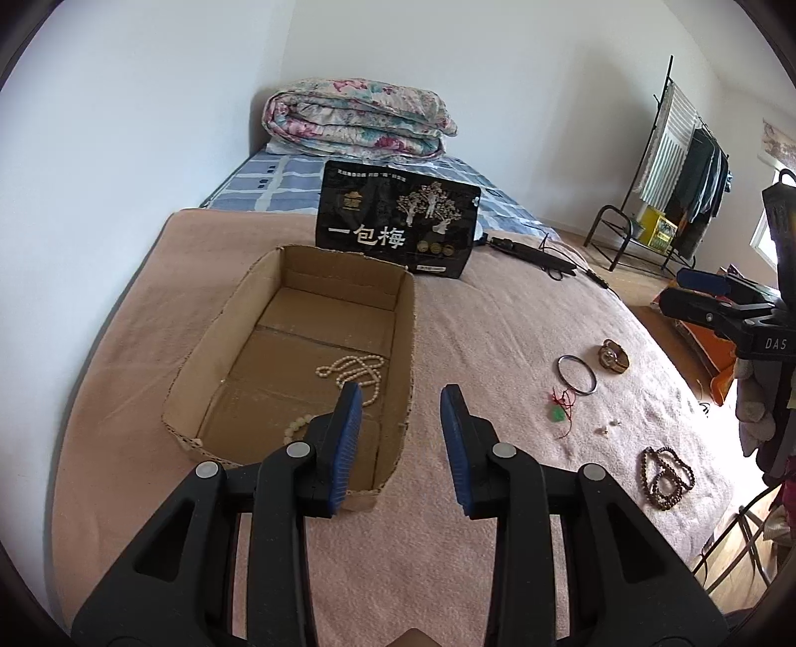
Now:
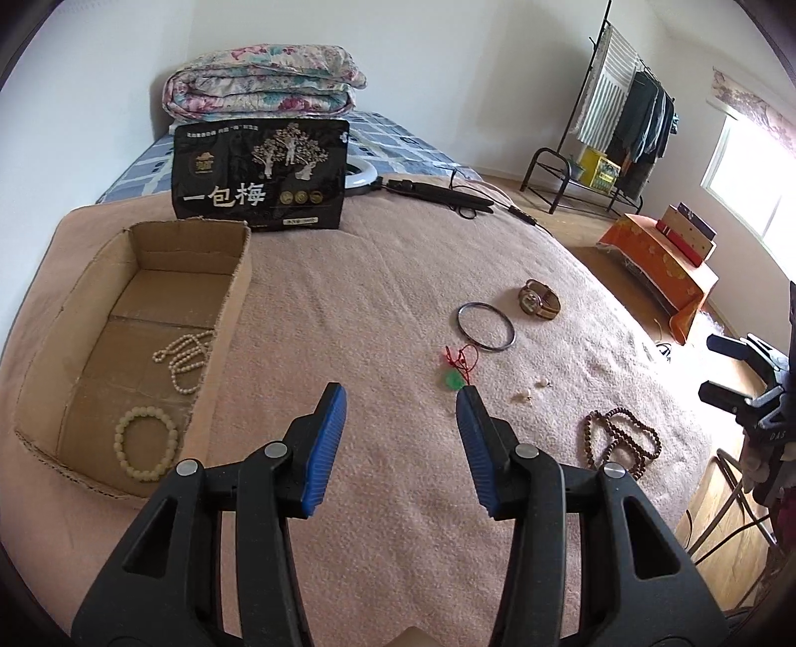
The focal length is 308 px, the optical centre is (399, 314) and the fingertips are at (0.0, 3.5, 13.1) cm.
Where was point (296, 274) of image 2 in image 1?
[434, 316]
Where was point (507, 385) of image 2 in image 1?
[592, 421]
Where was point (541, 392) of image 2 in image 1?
[613, 429]
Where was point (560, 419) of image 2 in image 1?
[626, 450]
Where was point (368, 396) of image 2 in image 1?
[503, 420]
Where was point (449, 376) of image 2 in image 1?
[555, 410]
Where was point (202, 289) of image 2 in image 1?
[356, 317]
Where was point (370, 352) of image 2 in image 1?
[501, 387]
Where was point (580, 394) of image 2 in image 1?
[639, 433]
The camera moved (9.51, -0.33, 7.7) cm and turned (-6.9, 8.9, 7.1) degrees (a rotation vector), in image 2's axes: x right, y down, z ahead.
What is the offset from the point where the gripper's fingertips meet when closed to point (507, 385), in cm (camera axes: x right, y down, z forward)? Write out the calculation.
Match in image 1: (592, 421)
Lens distortion: too large to triangulate
Depth ~ 27.9 cm
Right of the camera ~ 10.5 cm
Down from the camera ~ 6.9 cm
From the fingertips = (right, down, depth) - fingertips = (10.5, 6.9, 27.9) - (0.0, 3.5, 13.1) = (10.5, 3.4, 14.8) cm
Between the fingers? no
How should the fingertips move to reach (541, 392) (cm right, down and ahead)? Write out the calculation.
Match in image 1: (613, 429)
Lens distortion: too large to triangulate
Depth ~ 28.2 cm
Right of the camera ~ 14.4 cm
Down from the camera ~ 8.0 cm
From the fingertips = (right, down, depth) - fingertips = (14.4, 8.0, 28.2) - (0.0, 3.5, 13.1) = (14.4, 4.5, 15.1) cm
Between the fingers? no
